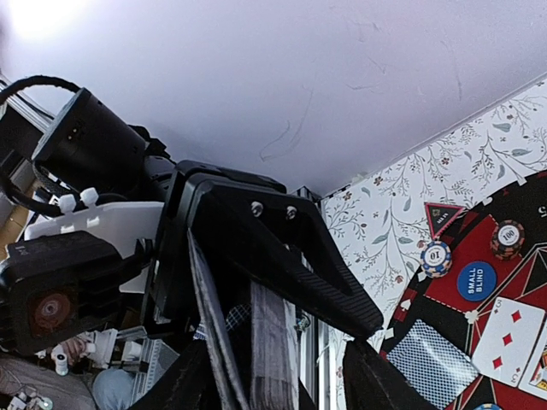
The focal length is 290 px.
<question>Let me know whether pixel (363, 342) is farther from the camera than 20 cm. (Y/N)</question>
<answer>N</answer>
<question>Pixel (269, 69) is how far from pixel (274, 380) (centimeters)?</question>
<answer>45.1 cm</answer>
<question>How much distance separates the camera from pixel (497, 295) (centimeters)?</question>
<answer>24.6 cm</answer>
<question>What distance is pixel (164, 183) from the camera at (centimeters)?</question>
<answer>17.5 cm</answer>
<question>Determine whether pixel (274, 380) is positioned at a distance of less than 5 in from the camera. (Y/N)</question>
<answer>Y</answer>
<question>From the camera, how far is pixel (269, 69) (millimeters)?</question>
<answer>438 mm</answer>
